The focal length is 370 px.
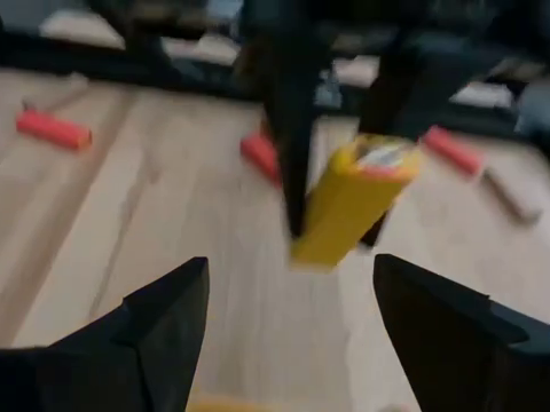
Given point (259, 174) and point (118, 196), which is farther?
point (259, 174)

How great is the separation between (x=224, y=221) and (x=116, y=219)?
95 mm

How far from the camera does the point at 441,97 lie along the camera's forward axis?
0.140m

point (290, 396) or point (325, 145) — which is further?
point (325, 145)

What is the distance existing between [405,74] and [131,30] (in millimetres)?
111

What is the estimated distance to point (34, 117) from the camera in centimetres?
37.2

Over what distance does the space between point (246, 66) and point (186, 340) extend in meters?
0.113

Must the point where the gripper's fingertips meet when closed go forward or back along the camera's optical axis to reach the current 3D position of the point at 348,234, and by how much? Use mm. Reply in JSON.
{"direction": "forward", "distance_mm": 34}

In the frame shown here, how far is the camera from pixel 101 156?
0.368 m

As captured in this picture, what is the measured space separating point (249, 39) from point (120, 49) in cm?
42.4

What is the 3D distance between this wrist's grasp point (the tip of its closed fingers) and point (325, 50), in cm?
7.9

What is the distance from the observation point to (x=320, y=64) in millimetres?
133

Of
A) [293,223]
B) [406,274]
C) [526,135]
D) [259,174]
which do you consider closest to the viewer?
[406,274]

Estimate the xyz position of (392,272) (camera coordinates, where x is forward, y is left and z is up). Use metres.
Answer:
(0.095, -0.029, -0.017)

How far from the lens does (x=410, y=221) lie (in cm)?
38.4

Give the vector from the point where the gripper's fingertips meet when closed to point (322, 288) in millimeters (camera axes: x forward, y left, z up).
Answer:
(200, -34, -50)

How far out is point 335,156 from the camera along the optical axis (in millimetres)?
120

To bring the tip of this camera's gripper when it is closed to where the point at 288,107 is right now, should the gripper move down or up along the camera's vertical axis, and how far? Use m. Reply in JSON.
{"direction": "up", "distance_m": 0.055}

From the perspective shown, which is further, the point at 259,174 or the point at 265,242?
the point at 259,174

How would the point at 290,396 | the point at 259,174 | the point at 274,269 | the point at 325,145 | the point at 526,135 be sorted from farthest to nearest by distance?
the point at 526,135
the point at 325,145
the point at 259,174
the point at 274,269
the point at 290,396

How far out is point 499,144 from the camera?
521 mm

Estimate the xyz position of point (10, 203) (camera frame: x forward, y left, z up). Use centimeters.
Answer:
(30.9, 23.1, 0.2)

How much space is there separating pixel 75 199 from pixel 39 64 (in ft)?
0.773

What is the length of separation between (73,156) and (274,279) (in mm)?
237

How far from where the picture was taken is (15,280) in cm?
26.3

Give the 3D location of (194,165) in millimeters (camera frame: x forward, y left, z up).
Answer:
(384, 85, 42)

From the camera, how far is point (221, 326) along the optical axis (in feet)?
0.887
